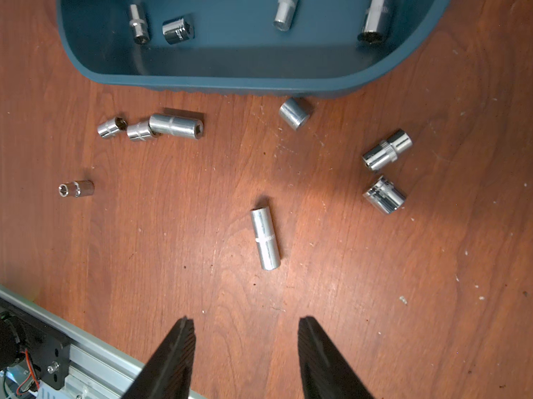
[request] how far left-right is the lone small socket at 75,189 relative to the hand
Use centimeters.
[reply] 18.4 centimeters left
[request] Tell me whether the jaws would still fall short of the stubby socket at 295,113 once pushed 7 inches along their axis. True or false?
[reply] false
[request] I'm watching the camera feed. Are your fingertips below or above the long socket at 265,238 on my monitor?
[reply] below
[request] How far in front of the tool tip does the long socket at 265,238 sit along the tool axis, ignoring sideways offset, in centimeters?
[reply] 9.7 centimeters
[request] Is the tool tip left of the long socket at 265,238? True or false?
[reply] true
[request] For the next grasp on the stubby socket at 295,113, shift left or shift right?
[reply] right
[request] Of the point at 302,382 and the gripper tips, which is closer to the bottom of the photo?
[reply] the point at 302,382
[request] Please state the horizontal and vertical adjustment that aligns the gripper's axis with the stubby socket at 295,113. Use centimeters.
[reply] 3.1 centimeters right / 6.1 centimeters up
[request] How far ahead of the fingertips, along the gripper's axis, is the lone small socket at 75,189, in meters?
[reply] 0.163 meters
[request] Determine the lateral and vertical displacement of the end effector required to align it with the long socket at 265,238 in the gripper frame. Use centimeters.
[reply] 1.0 centimeters right / 2.6 centimeters down
